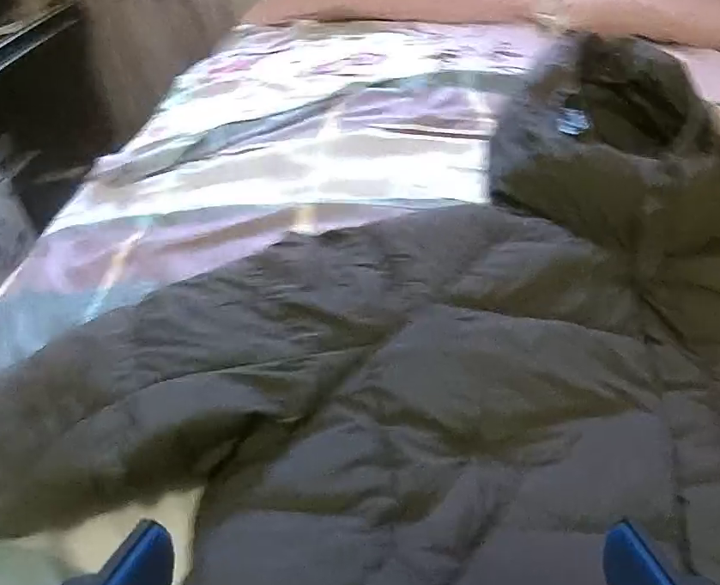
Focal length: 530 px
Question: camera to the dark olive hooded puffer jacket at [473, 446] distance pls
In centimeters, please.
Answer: 31.4 cm

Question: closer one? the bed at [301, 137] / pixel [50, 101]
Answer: the bed at [301, 137]

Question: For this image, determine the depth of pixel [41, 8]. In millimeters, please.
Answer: 1474 mm

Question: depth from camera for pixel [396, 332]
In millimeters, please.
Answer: 373 mm

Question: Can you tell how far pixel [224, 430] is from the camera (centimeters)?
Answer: 31.8 cm

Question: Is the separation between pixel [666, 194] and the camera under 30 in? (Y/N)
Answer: Y

